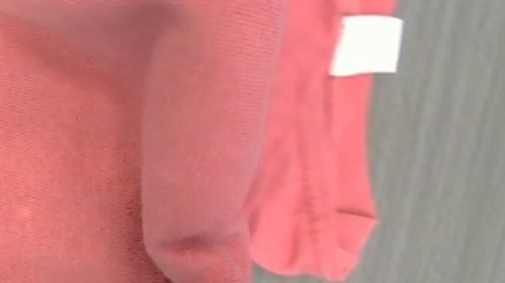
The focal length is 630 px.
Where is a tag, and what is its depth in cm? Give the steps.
Location: (371, 39)
Opposite edges: (365, 15), (365, 72)
Apparent size = 72 - 15 = 57 px
Real size ≈ 2.6 cm
Depth = focal length * real size / apparent size = 630 * 2.6 / 57 = 28.7 cm
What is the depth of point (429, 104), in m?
0.332
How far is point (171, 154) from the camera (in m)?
0.123
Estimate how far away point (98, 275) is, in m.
0.161
